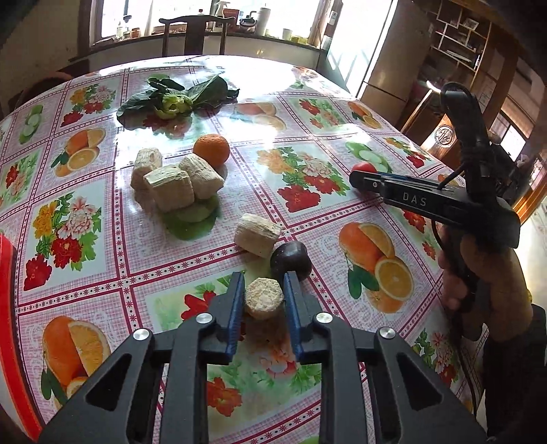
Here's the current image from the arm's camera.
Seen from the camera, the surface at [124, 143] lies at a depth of 7.5 inches.
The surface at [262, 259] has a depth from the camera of 5.7 inches.
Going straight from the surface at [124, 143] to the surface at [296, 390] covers 11.0 inches.
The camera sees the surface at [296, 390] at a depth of 3.7 inches.
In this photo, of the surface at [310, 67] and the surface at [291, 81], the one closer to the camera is the surface at [291, 81].
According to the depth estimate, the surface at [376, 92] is 43.0 inches from the camera.
